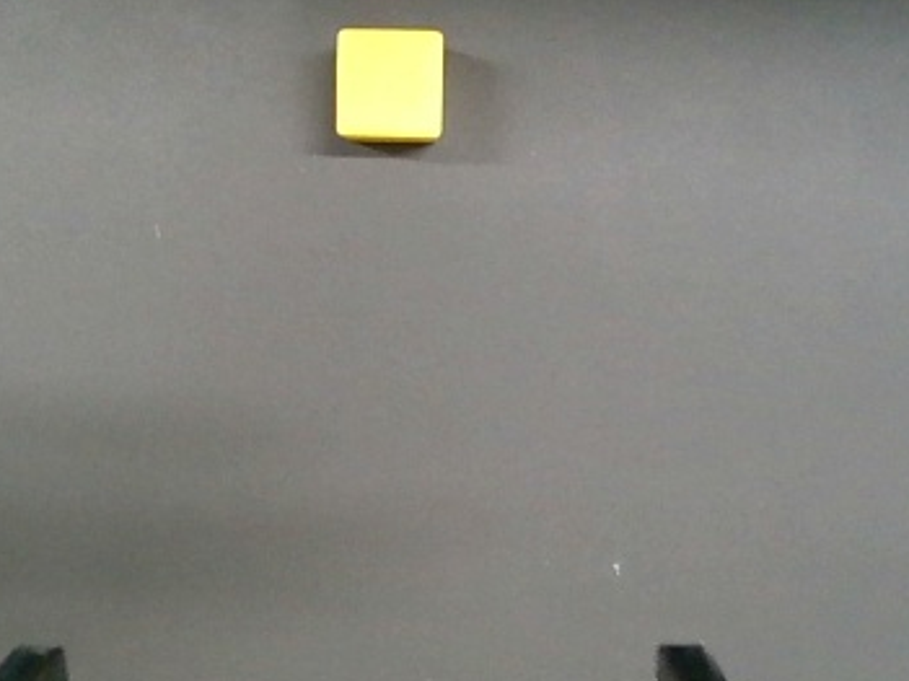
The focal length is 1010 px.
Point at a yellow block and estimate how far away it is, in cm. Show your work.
Position in the image: (387, 66)
Edge pixels: (391, 29), (391, 141)
Size in the image = 141 - 29 = 112 px
True size: about 5.2 cm
Depth = focal length * true size / size in the image = 1010 * 5.2 / 112 = 46.9 cm
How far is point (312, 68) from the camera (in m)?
0.517
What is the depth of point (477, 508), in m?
0.547
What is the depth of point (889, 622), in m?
0.554
